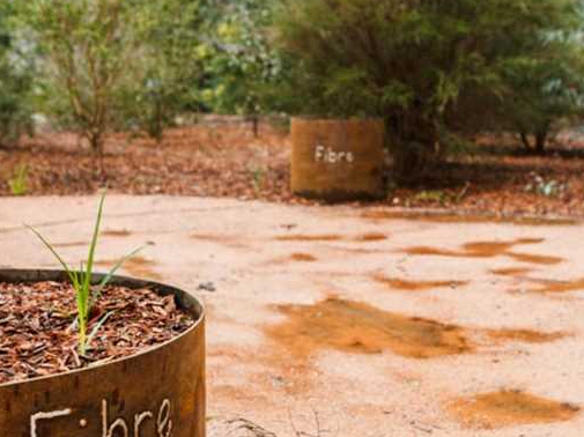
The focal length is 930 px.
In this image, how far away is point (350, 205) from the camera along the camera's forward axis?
8.80 m

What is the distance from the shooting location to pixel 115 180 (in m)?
10.5

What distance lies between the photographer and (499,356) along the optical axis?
12.8 feet

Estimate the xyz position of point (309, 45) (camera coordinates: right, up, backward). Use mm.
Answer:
(174, 1735, -9335)

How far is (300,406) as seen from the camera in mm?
3291

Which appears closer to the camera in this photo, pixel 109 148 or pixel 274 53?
pixel 274 53

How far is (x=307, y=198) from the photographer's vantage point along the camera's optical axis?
905 centimetres

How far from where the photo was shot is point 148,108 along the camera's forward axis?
13.8 meters

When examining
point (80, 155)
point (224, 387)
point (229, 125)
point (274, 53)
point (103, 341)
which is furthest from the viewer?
point (229, 125)

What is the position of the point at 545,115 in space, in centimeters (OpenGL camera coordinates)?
(301, 123, -1104)

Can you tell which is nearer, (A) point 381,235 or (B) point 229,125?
(A) point 381,235

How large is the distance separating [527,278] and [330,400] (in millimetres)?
2465

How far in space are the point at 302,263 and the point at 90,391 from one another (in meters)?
4.32

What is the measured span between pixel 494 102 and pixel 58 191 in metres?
4.60

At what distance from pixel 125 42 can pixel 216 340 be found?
6853 mm

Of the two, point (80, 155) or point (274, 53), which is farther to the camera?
point (80, 155)

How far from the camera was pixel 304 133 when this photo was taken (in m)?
8.85

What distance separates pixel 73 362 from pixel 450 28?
7332 millimetres

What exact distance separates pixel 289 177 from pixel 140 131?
5.87 metres

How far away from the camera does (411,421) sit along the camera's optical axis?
3148mm

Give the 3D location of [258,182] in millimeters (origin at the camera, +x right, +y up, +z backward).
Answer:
(-355, 385, -9833)

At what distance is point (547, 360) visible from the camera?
12.6 ft

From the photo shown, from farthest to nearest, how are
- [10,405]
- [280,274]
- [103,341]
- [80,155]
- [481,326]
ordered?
[80,155], [280,274], [481,326], [103,341], [10,405]
